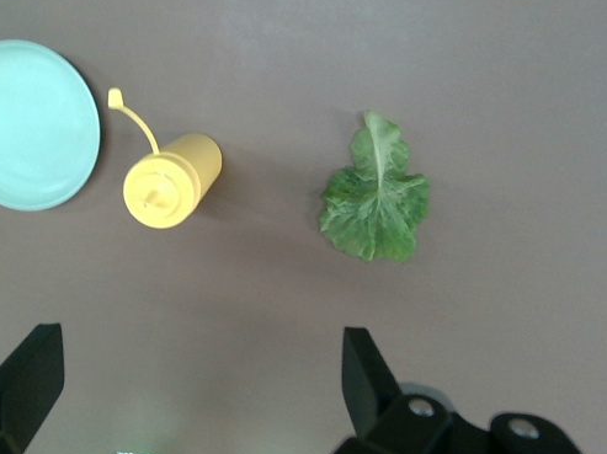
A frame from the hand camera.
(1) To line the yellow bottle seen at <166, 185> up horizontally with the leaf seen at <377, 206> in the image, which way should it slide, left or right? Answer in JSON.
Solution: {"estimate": "right"}
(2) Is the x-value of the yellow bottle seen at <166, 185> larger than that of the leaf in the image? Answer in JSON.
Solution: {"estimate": "no"}
